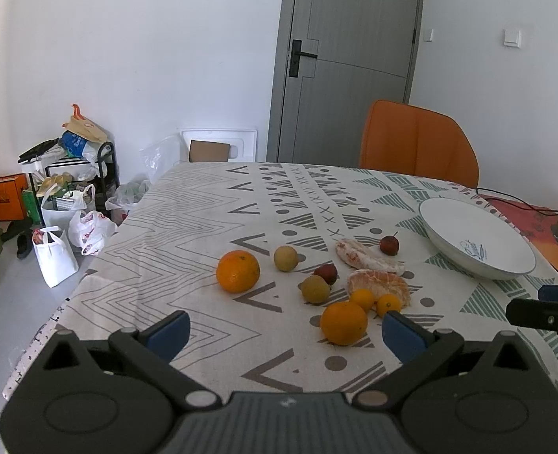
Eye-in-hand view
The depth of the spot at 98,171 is 150 cm.
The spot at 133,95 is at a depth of 152 cm.
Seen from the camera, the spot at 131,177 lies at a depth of 177 cm.
